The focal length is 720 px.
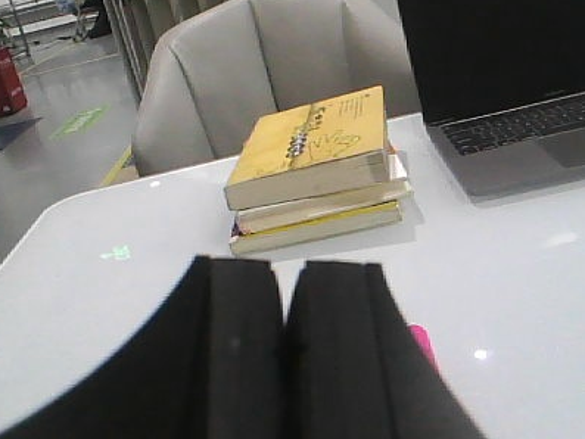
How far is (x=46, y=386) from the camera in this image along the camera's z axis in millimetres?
533

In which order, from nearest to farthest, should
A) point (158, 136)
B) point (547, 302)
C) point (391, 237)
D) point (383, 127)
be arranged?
point (547, 302) → point (391, 237) → point (383, 127) → point (158, 136)

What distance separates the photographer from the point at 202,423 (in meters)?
0.08

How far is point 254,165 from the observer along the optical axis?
669 mm

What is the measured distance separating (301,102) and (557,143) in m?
0.58

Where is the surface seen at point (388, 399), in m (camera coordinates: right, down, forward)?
(0.011, 0.020, 0.085)

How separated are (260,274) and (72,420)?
43 mm

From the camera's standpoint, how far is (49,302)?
66.1 centimetres

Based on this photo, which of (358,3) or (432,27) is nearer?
(432,27)

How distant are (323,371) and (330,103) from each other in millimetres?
719

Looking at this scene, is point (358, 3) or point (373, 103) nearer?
point (373, 103)

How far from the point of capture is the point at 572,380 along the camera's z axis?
0.40 metres

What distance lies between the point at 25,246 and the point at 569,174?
57.3 cm

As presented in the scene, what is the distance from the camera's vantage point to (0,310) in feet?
2.21

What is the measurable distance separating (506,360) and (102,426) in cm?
38.8

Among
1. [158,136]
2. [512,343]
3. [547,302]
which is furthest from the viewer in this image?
[158,136]

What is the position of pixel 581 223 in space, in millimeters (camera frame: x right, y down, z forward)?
(219, 2, 554)

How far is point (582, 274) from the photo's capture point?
49.1 cm

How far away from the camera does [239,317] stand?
0.333 ft

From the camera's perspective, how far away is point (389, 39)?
43.80 inches

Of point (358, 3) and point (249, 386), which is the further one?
point (358, 3)

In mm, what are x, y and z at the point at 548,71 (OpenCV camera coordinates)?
(287, -166, 801)
